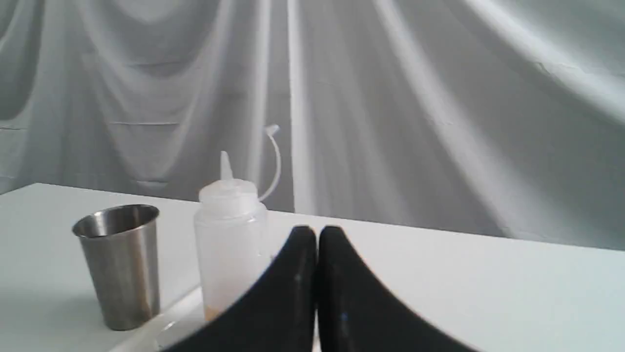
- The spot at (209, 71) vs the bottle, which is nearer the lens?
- the bottle
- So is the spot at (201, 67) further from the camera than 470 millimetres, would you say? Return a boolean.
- true
